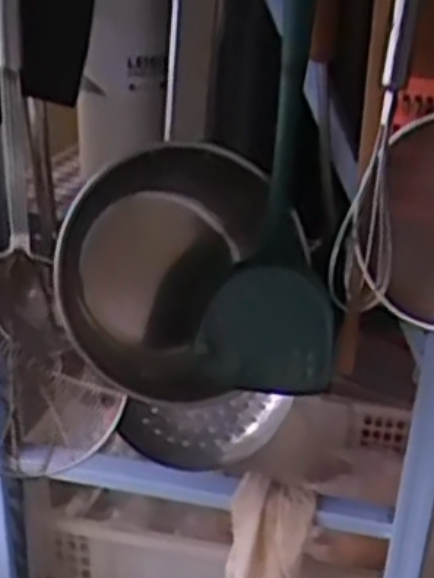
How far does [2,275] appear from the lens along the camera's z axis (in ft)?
2.329

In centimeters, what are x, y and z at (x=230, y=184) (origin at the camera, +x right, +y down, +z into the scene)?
(1.0, -6.9, 64.6)

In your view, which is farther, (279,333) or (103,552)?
(103,552)

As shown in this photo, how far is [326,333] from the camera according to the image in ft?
1.987

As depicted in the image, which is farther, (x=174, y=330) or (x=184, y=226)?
(x=174, y=330)

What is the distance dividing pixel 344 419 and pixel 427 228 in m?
0.560

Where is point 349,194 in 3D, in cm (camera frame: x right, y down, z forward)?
(9.5, -6.6, 67.3)

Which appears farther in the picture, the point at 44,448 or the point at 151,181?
the point at 44,448

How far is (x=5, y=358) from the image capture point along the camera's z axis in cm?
76.1

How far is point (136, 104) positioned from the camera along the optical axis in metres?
0.788

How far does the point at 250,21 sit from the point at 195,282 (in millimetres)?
209

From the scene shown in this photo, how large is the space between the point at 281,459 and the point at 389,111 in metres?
0.612

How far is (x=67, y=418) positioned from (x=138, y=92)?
26.6 cm

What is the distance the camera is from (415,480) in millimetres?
708

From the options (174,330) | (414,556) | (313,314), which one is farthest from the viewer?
(174,330)

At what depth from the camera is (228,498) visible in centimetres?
78.8

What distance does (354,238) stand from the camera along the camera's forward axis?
0.628 meters

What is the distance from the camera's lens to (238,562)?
0.781 m

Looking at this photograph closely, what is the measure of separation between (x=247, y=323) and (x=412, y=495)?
0.223 meters

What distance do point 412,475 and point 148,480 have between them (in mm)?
226

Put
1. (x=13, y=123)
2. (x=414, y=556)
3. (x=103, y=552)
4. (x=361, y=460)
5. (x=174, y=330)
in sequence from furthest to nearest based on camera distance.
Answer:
1. (x=361, y=460)
2. (x=103, y=552)
3. (x=174, y=330)
4. (x=414, y=556)
5. (x=13, y=123)

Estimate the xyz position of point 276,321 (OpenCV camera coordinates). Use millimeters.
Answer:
(39, 21, 604)

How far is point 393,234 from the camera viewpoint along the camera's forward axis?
0.613 m
